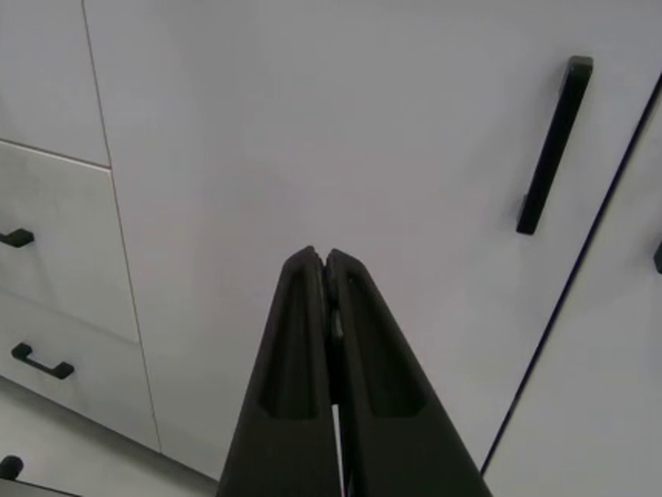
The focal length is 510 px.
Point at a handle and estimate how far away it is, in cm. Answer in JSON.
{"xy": [580, 62], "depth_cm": 24.1}
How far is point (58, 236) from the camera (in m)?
0.54
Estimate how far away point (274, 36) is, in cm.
32.9
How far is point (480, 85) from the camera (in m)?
0.29
